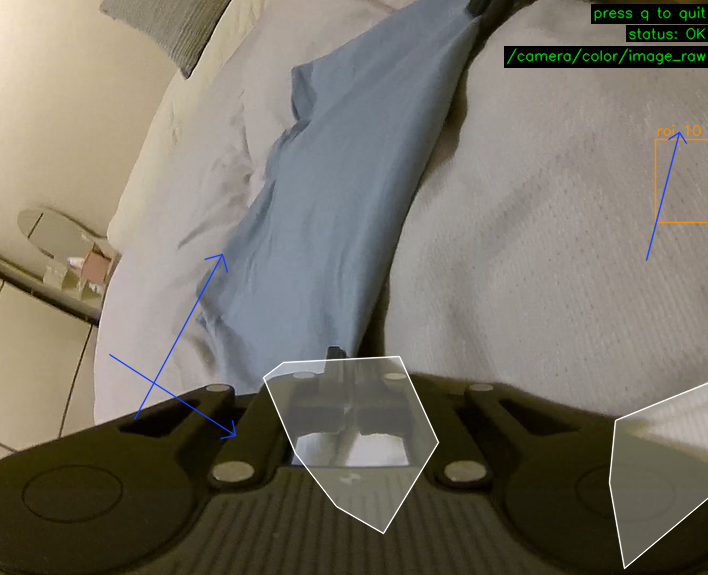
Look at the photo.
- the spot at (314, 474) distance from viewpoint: 6.2 cm
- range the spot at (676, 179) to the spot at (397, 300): 9.4 cm
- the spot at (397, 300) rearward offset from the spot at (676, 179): 6.7 cm
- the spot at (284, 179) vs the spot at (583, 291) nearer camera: The spot at (583, 291)
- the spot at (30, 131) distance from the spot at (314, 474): 161.6 cm
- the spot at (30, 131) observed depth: 99.0 cm
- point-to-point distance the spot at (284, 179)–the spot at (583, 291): 23.7 cm
